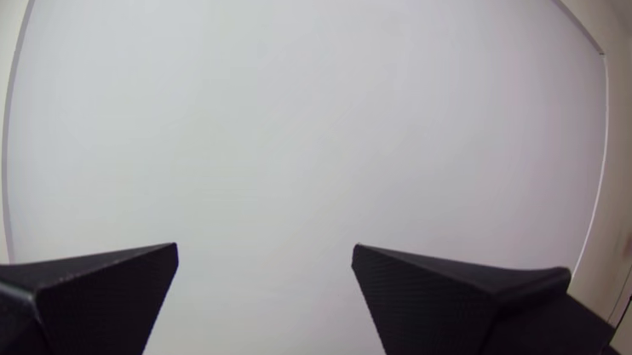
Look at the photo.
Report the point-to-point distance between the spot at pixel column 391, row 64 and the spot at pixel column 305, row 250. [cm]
about 38.8 centimeters
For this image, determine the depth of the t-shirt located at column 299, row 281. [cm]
not in this picture
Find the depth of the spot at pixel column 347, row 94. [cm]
about 51.5 centimeters
